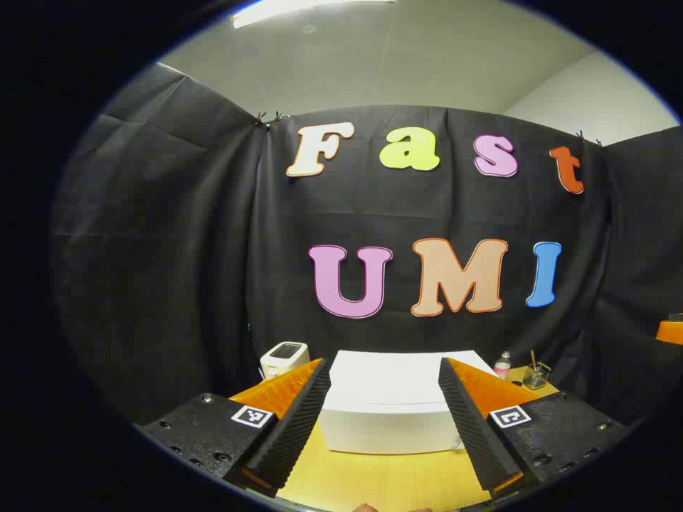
What is the depth value of pixel (413, 118)? Reply in plain English.
Answer:
791 millimeters.
Can you measure the white microwave oven at (388, 405) to the small white appliance at (283, 358)? Reply in plain English.
Answer:
It comes to 487 millimeters.
How far off is the small white appliance at (283, 358) from whoever took this picture? Reply in plain English.
Answer:
It's roughly 716 millimeters from the lens.
Estimate depth: pixel (519, 256). Reply in plain English.
Answer:
Approximately 639 millimeters.
Can you tell how far the white microwave oven at (388, 405) is from the camera? Reply in plain English.
Answer:
335 millimeters or so.
Give me the depth of pixel (233, 133). Reply in plain English.
Answer:
Somewhere near 799 millimeters.
Check the photo: how much farther is pixel (232, 173) than pixel (423, 382)? Reply in plain English.
Answer:
My estimate is 437 millimeters.
